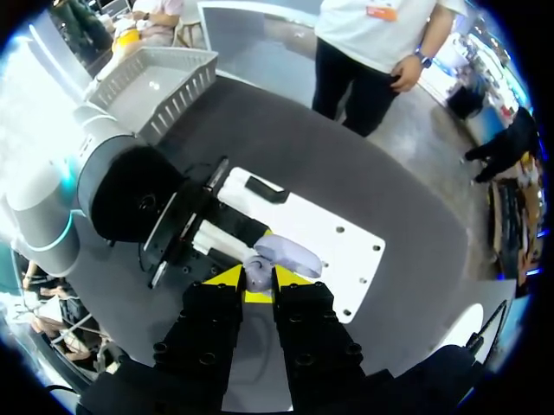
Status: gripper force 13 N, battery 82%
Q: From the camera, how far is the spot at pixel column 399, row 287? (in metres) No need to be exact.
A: 0.25 metres
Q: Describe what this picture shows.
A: A gripper with black and yellow fingers is over a pale object near a white plate on a dark grey table, with a robot arm to the left and people in the background.
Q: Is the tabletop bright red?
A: No, the tabletop is dark grey.
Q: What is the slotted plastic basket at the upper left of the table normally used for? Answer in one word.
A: Storage
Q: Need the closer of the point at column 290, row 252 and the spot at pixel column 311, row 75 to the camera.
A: the point at column 290, row 252
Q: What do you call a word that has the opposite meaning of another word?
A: An antonym
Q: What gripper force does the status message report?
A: 13 N
